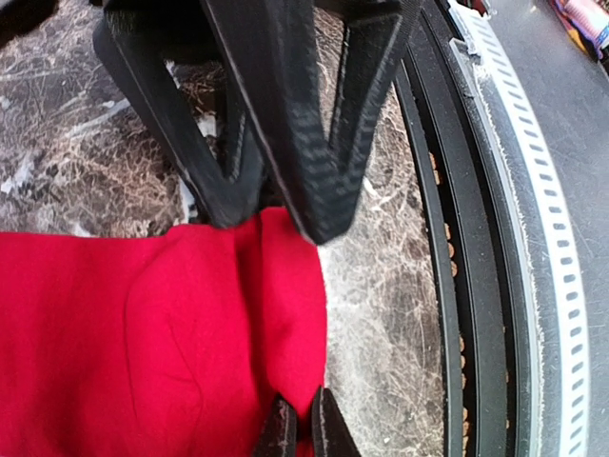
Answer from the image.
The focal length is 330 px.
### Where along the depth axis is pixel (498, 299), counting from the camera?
Somewhere near 13.3 cm.

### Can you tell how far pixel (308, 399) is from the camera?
About 8.2 cm.

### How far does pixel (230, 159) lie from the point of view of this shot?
Approximately 10.3 cm.

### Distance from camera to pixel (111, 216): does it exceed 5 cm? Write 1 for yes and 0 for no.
1

